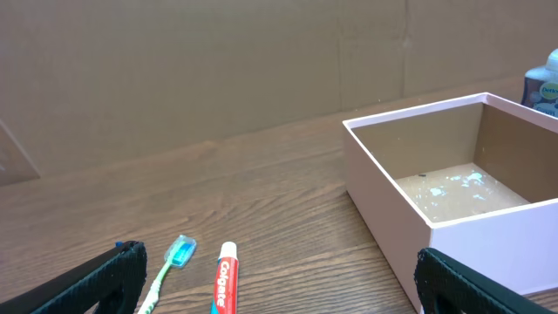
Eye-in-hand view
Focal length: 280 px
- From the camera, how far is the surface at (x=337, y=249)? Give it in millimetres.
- ~307 mm
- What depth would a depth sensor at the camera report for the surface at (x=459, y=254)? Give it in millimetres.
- ~192 mm
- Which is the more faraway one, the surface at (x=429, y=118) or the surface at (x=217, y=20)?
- The surface at (x=217, y=20)
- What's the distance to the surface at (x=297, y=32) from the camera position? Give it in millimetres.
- ~537 mm
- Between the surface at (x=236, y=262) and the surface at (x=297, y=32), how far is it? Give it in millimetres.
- ~431 mm
